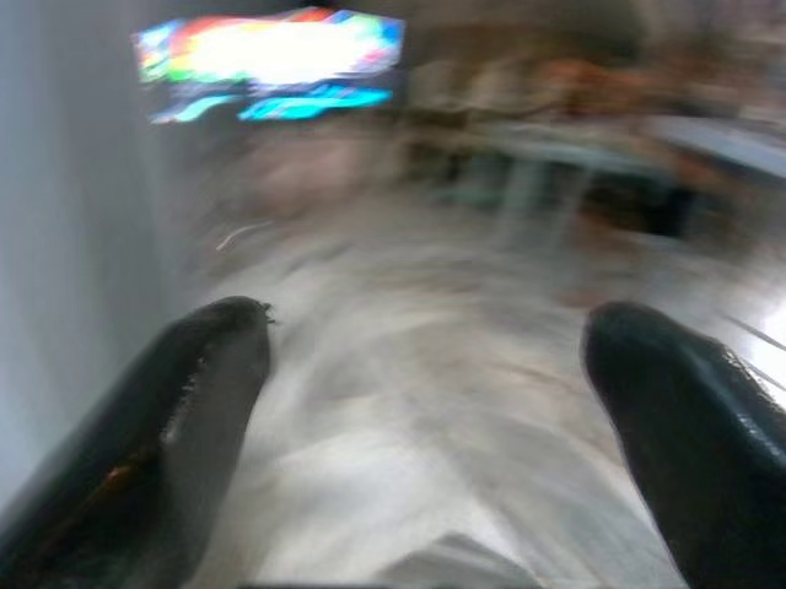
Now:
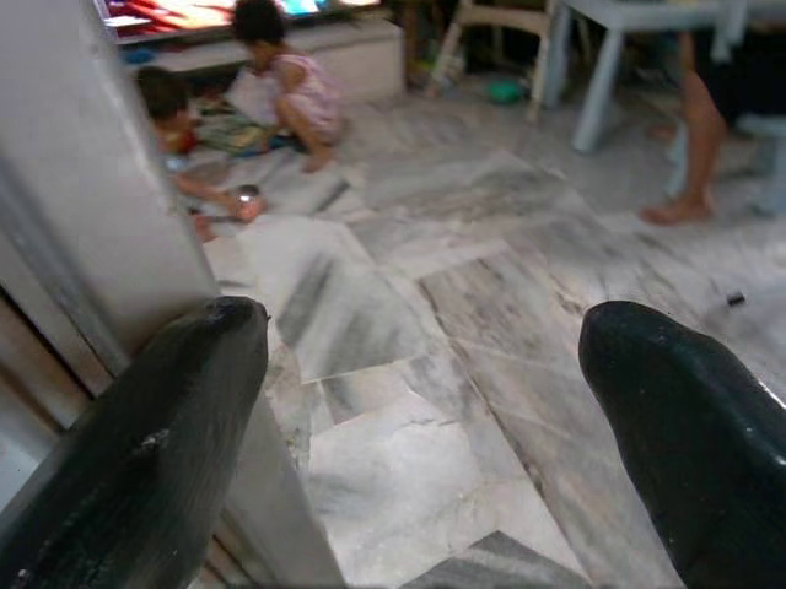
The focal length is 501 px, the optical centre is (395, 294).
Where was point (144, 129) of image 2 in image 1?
moved
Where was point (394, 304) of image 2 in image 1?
[353, 352]
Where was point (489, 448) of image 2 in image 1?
[439, 469]
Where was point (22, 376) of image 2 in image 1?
moved
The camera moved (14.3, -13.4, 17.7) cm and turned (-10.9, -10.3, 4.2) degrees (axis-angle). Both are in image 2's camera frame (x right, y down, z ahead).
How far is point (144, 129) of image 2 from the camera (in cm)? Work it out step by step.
In image 1: it moved, so can't triangulate
Depth by eye ≈ 8.0 cm
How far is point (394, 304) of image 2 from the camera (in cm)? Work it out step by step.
In image 1: (353, 352)
Lens distortion: small
Without the rotation = (353, 352) rotated by (10.9, 10.3, -4.2) degrees = (444, 256)
Disparity in x = 444 − 394 = 50 px
Pixels from centre = 444 − 395 = 49 px
Depth = (focal length × move right − pixels from centre × move ahead) / disparity = (501 × 14.3 − 49 × 17.7) / 50 = (7164.3 − 867.3) / 50 = 6297 / 50 = 125.9 cm
